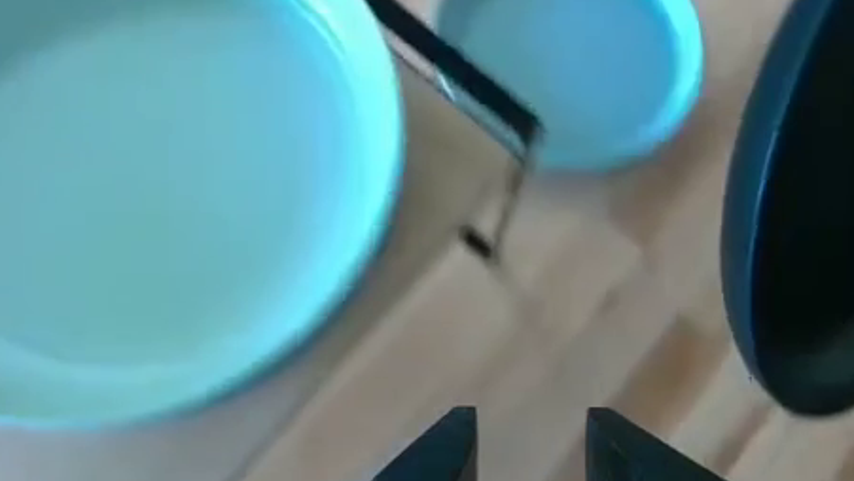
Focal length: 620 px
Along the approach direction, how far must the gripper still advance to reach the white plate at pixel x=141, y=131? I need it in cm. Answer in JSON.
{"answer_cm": 14.3}
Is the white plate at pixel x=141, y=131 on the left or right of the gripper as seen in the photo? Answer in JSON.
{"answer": "left"}
